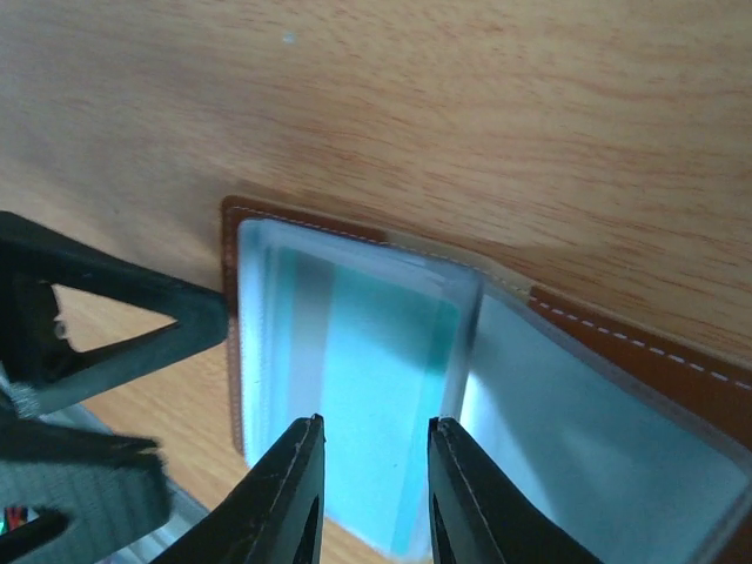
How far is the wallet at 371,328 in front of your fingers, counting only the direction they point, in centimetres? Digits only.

3.0

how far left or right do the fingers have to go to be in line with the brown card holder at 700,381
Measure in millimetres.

right 66

